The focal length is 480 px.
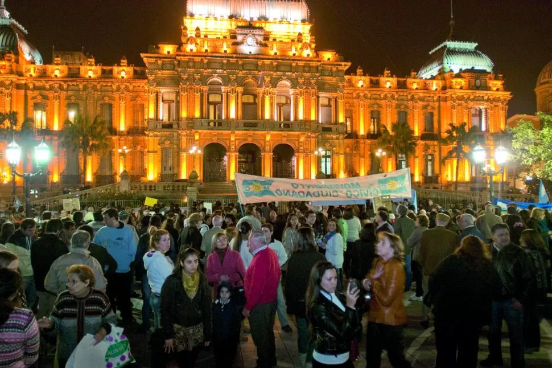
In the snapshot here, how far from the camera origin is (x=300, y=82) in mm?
44000

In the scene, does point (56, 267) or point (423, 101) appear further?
point (423, 101)

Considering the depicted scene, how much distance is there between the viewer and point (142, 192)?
33.9 m

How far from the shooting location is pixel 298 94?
145ft

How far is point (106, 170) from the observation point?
46469 mm

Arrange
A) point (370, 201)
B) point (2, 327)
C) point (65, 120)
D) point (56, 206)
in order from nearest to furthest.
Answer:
point (2, 327)
point (370, 201)
point (56, 206)
point (65, 120)

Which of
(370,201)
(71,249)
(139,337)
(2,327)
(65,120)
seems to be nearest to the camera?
(2,327)

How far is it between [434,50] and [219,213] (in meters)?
56.8

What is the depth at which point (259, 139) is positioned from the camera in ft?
143

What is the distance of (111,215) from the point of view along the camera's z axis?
951 centimetres

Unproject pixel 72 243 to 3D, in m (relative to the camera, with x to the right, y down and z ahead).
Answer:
(-2.84, 0.83, 6.75)

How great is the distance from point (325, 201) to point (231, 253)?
30.2 feet

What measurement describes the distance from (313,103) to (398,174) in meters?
29.9

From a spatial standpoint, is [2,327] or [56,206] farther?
[56,206]

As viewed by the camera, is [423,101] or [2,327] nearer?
[2,327]

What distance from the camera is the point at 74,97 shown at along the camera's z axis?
4669cm

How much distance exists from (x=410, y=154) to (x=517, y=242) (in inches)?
1579

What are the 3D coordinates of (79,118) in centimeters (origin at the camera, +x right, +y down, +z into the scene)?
(-1728, -579, 4256)

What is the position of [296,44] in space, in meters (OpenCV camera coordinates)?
(1.93, -12.97, 44.81)

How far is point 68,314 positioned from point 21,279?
80 cm

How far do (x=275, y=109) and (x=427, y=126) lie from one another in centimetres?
1897

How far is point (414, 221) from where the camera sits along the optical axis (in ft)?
40.6

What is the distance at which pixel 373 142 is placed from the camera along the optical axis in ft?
168
